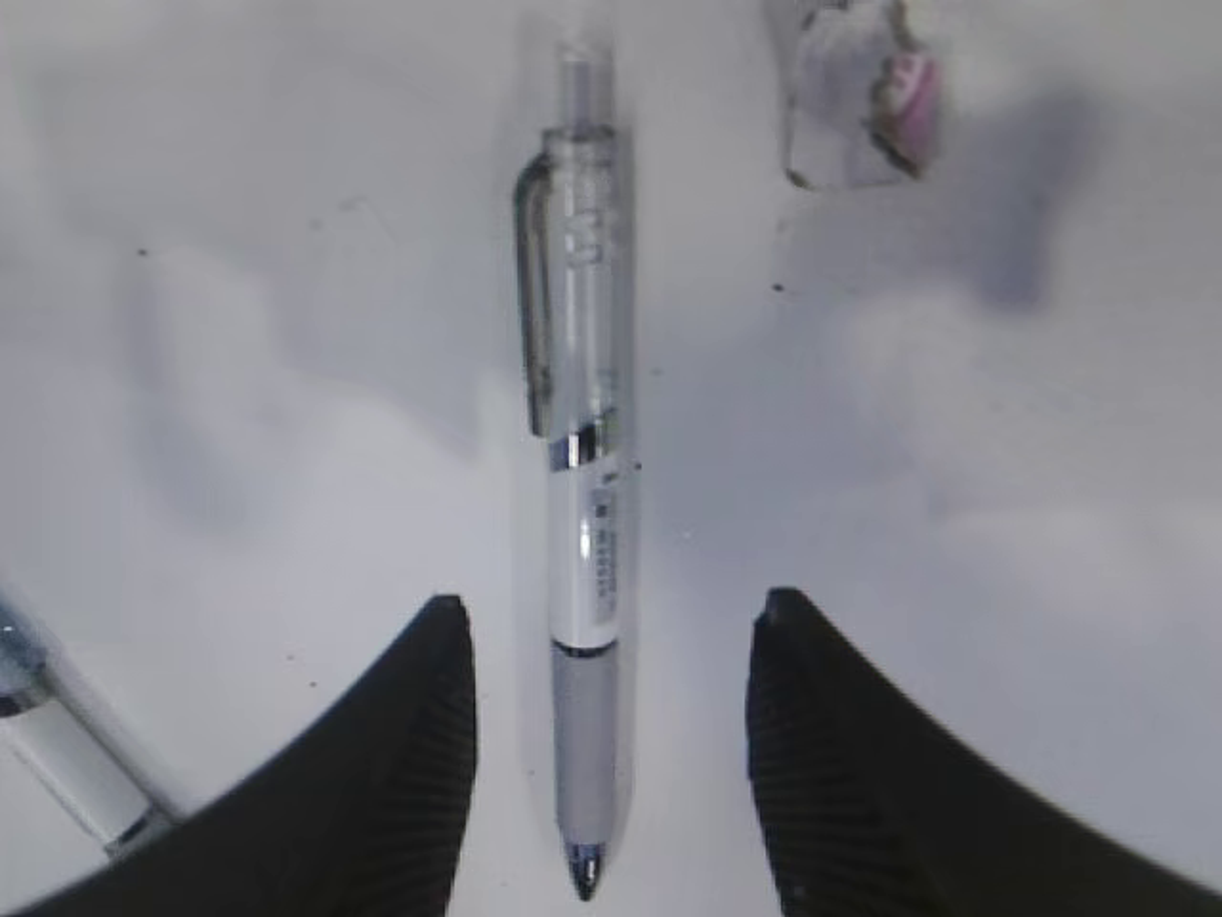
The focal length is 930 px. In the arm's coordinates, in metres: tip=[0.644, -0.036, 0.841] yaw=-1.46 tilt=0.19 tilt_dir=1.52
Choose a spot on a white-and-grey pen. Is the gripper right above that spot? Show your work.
White-and-grey pen: pixel (583, 480)
Where the gripper would land: (644, 484)
Offset right in the picture ≈ -0.009 m
Offset up in the picture ≈ 0.003 m
Picture right, in the arm's axes = (cos(yaw), sin(yaw)) = (cos(-1.46), sin(-1.46)) = (0.111, -0.994)
Picture up, in the arm's axes = (-sin(yaw), cos(yaw)) = (0.994, 0.111)
Move = offset right * picture right + offset up * picture up = -0.009 * (0.111, -0.994) + 0.003 * (0.994, 0.111) = (0.002, 0.009) m
Goal = tip + move = (0.644, -0.036) + (0.002, 0.009) = (0.646, -0.027) m
Length of the move = sqrt(0.002^2 + 0.009^2) = 0.009 m
Lined up (within 0.02 m)? 0.009 < 0.02, so yes
